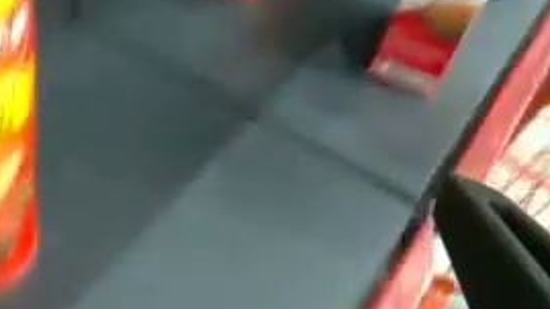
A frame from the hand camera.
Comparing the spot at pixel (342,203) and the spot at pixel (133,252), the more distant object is the spot at pixel (342,203).
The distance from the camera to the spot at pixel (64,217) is 0.37 m.
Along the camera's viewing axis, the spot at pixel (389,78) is 0.52 m out.
